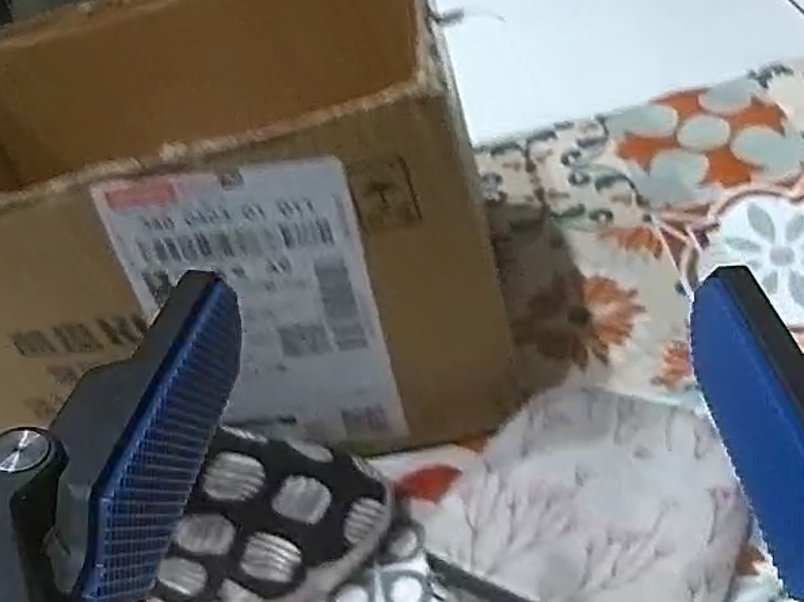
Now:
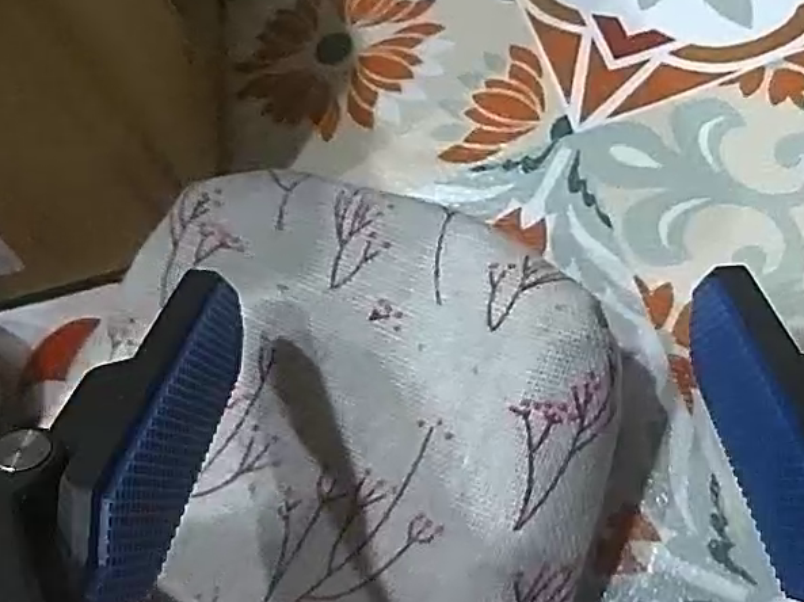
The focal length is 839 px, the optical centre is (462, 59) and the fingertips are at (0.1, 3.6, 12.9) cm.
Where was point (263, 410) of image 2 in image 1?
[579, 500]
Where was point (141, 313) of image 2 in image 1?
[507, 458]
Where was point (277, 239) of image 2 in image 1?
[588, 420]
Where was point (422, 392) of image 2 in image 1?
[661, 488]
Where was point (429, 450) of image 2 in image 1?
[665, 514]
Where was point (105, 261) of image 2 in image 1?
[457, 432]
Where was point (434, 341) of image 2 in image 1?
[667, 465]
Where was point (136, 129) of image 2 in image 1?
[509, 364]
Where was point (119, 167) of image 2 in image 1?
[493, 382]
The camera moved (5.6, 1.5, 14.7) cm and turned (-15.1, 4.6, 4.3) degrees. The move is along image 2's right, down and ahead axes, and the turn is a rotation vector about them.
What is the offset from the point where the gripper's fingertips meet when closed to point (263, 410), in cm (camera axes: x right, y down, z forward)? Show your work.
In image 1: (579, 500)
Lens distortion: too large to triangulate
Estimated depth ~ 12.2 cm
Right of the camera ~ -3.1 cm
Down from the camera ~ 5.6 cm
Offset = (right, down, depth) - fingertips = (-3.1, 5.6, 12.2) - (0.1, 3.6, 12.9) = (-3.2, 2.0, -0.7) cm
Would the fingertips close on that exact spot? maybe
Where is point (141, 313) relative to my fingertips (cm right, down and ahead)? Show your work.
In image 1: (507, 458)
Lens distortion: too large to triangulate
Estimated depth ~ 13.1 cm
Right of the camera ~ -5.5 cm
Down from the camera ~ 4.3 cm
Offset = (right, down, depth) - fingertips = (-5.5, 4.3, 13.1) - (0.1, 3.6, 12.9) = (-5.6, 0.7, 0.2) cm
Would the fingertips close on that exact spot? no
